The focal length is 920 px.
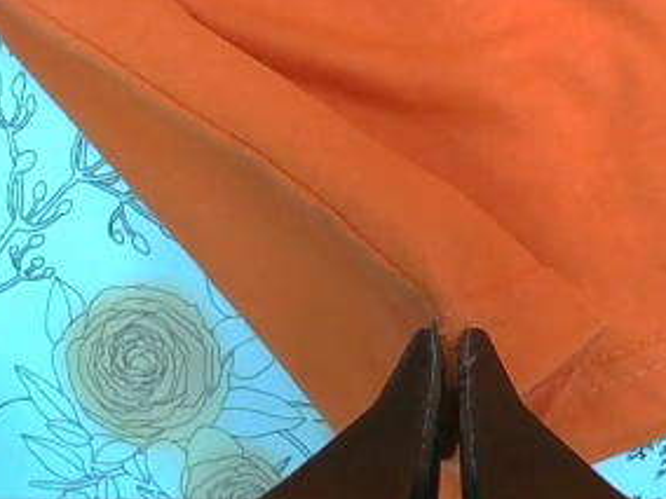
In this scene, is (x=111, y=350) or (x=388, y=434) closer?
(x=388, y=434)

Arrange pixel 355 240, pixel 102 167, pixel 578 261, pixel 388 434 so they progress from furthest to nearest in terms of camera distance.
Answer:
pixel 102 167 > pixel 578 261 > pixel 355 240 > pixel 388 434

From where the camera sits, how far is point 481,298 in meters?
0.17

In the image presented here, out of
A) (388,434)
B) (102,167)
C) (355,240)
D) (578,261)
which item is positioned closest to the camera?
(388,434)

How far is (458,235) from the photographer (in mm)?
178

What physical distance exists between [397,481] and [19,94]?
16.4 cm

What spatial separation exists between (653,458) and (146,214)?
5.10 inches

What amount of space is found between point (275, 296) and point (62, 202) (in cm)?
6.2

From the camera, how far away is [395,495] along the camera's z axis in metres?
0.08

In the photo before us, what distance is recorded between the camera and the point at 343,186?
0.573 feet

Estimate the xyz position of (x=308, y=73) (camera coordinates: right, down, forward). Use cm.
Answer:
(-0.5, -3.8, 20.2)

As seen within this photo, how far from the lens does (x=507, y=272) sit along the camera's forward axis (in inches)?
7.17

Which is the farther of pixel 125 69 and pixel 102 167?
pixel 102 167

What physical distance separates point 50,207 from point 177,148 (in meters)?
0.05

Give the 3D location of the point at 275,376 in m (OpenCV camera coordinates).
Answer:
(-0.013, 0.030, 0.220)

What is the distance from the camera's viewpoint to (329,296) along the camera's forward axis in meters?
0.19

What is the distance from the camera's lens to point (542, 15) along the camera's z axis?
19.0 centimetres

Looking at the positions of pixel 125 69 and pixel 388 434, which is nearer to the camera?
pixel 388 434

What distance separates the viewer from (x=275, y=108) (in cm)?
17.9

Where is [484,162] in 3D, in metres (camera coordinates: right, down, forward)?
(0.033, -0.019, 0.198)

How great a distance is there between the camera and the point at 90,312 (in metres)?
0.23
